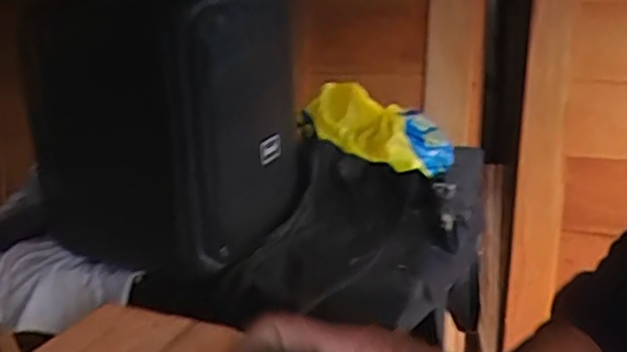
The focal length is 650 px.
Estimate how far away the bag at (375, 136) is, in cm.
110.9
